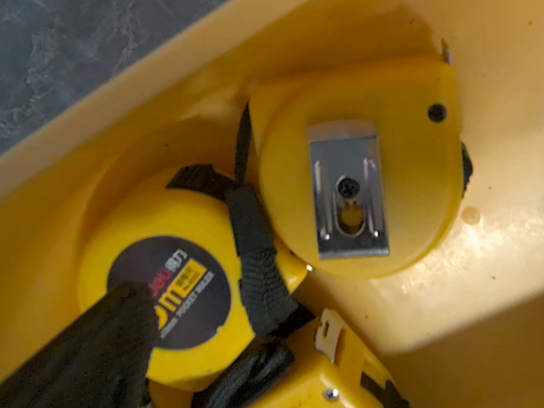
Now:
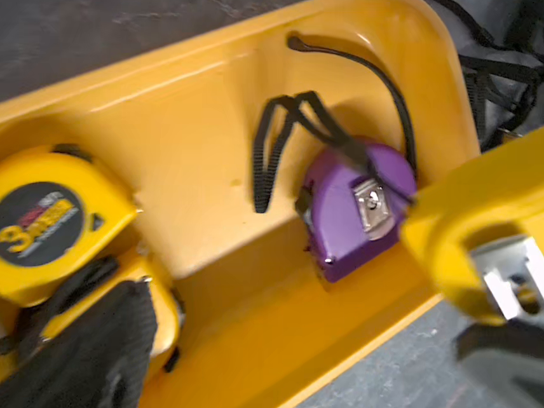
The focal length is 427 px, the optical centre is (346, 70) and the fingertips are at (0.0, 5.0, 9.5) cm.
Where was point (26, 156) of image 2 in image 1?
[135, 197]
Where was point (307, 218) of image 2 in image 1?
out of view
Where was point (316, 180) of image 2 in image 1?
out of view
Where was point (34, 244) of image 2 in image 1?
[171, 322]
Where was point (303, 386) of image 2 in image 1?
out of view
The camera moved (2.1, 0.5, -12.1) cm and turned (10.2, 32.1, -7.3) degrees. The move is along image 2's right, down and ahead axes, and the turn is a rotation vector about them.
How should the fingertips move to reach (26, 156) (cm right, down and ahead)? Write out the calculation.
Same point in image 1: (135, 197)
Lens distortion: small
Without the rotation = (135, 197) rotated by (-10.2, -32.1, 7.3) degrees = (-458, 351)
Disparity in x = -458 − 26 = -484 px
Pixels from centre = -458 − 346 = -804 px
Depth = (focal length × move right − pixels from centre × move ahead) ÷ disparity = (427 × 2.1 − (-804) × (-12.1)) ÷ (-484) = (896.7 − 9728.4) ÷ (-484) = -8831.7 ÷ (-484) = 18.2 cm
Right of the camera ≈ -13.7 cm
Down from the camera ≈ 3.4 cm
Offset = (right, down, depth) − fingertips = (-13.7, 3.4, 18.2) − (0.0, 5.0, 9.5) = (-13.7, -1.6, 8.7) cm
Between the fingers? no
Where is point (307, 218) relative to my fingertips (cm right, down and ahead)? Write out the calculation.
Same point in image 1: out of view, so can't triangulate
Depth ≈ 24.5 cm
Right of the camera ≈ -2.2 cm
Down from the camera ≈ 8.0 cm
Offset = (right, down, depth) − fingertips = (-2.2, 8.0, 24.5) − (0.0, 5.0, 9.5) = (-2.2, 3.0, 15.0) cm
Between the fingers? no
